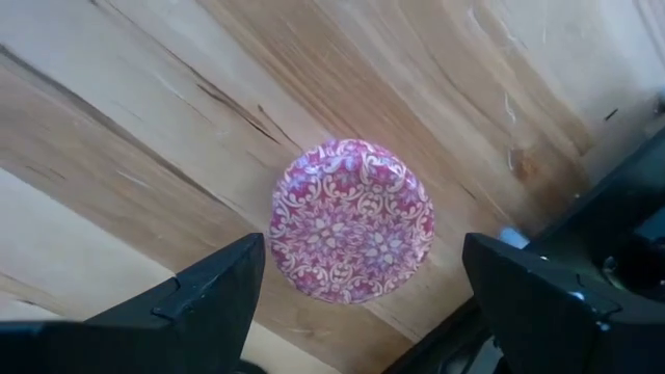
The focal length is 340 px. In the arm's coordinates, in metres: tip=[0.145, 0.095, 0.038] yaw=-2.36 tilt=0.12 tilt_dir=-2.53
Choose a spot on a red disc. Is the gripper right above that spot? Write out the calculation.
Red disc: at (351, 220)
Where the gripper would land: (362, 219)
Offset right in the image ≈ -0.004 m
Offset up in the image ≈ 0.000 m
Image right, in the arm's axes = (cos(yaw), sin(yaw)) = (cos(-2.36), sin(-2.36)) = (-0.710, -0.704)
Image up, in the arm's axes = (-sin(yaw), cos(yaw)) = (0.704, -0.710)
Move = offset right × image right + offset up × image up = -0.004 × (-0.710, -0.704) + 0.000 × (0.704, -0.710) = (0.003, 0.003) m
Goal = tip + move = (0.145, 0.095) + (0.003, 0.003) = (0.148, 0.098) m
Distance to move = √(0.003² + 0.003²) = 0.004 m
Lined up (within 0.02 m)? 0.004 < 0.02, so yes
